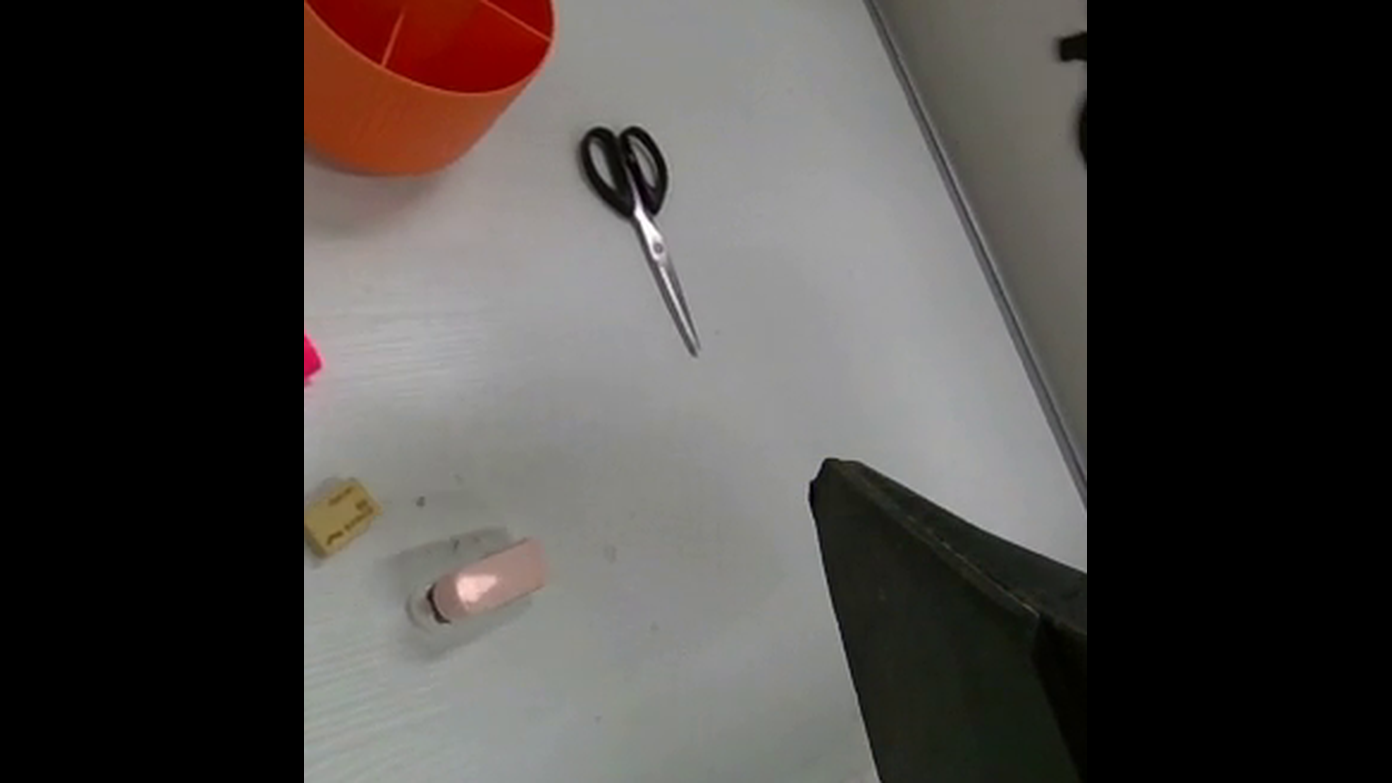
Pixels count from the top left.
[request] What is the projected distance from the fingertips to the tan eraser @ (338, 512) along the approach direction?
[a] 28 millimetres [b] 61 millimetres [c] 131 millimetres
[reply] c
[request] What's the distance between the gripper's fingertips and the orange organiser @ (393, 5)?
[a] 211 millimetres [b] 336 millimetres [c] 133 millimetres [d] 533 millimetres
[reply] b
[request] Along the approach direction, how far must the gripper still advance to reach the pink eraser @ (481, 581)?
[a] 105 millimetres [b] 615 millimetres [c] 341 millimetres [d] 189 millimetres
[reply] a
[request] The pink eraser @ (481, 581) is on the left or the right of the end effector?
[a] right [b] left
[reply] b
